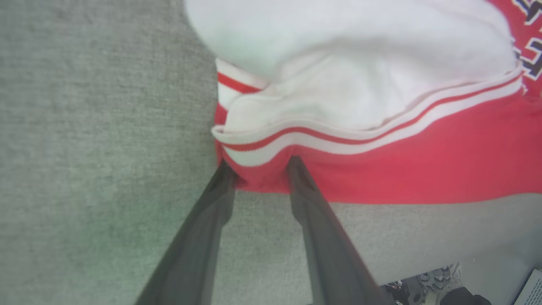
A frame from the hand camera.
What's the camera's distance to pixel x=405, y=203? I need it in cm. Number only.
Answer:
13.9
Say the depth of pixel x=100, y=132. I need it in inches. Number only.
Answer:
3.1
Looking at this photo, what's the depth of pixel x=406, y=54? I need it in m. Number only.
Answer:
0.099
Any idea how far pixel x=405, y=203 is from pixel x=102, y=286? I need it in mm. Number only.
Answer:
179
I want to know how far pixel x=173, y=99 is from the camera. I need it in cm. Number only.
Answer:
8.3
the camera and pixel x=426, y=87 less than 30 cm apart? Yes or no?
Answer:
Yes
